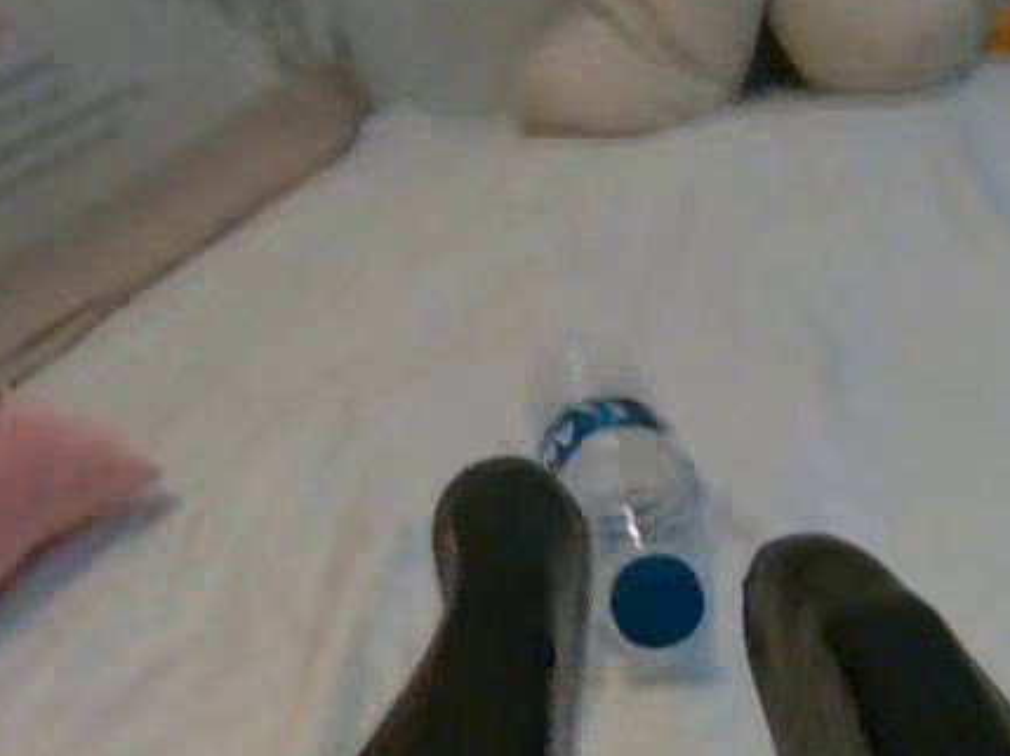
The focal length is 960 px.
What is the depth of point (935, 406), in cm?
45.4
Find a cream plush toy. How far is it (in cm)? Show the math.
Pixel: (872, 17)
Edge pixels: (559, 24), (982, 24)
Size in the image = 982 - 559 = 423 px
True size ≈ 42.0 cm
Distance from the camera = focal length * true size / size in the image = 960 * 42.0 / 423 = 95.3 cm
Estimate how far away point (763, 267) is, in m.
0.623
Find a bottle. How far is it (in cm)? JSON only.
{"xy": [606, 441], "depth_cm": 36.6}
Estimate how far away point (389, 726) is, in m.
0.071
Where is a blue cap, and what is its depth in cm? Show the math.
Pixel: (658, 601)
Edge pixels: (636, 559), (677, 641)
Size in the image = sqrt((677 - 636)^2 + (641 - 559)^2) = 92 px
True size ≈ 3.0 cm
Distance from the camera = focal length * true size / size in the image = 960 * 3.0 / 92 = 31.3 cm
